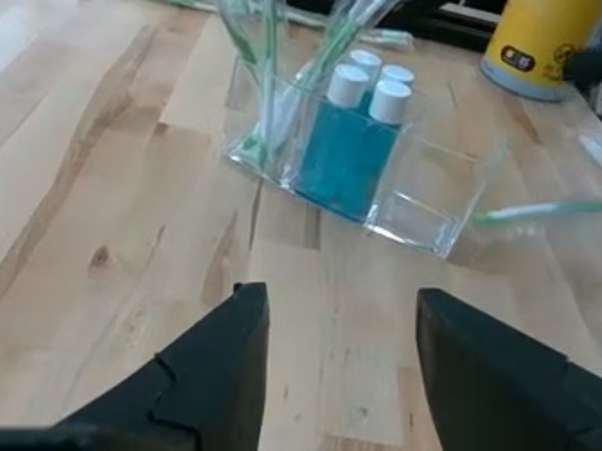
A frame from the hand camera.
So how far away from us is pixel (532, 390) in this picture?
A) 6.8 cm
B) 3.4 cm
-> A) 6.8 cm
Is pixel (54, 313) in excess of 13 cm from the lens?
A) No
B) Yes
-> B) Yes
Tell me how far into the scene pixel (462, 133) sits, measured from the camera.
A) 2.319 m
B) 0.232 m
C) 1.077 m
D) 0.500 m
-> D) 0.500 m
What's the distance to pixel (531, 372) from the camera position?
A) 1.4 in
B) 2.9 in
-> B) 2.9 in
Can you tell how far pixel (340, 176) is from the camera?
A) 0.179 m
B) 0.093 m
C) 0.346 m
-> C) 0.346 m
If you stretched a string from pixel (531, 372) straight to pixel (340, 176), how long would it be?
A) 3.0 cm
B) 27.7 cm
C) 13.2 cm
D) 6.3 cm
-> B) 27.7 cm
